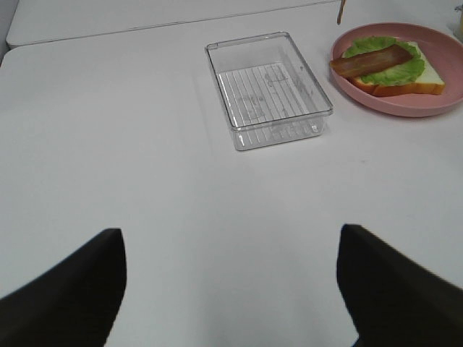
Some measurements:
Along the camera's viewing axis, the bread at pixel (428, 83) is 51 cm out.
